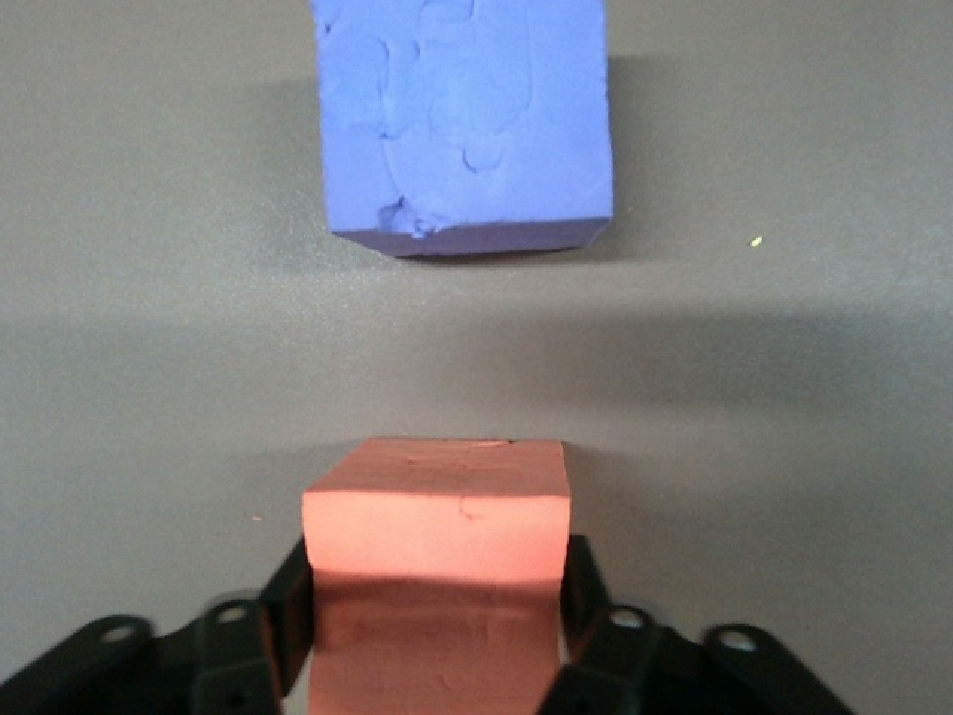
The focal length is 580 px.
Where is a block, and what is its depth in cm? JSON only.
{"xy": [465, 107], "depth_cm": 12.0}
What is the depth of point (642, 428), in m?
0.183
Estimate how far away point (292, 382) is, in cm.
19.0
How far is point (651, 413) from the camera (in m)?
0.182
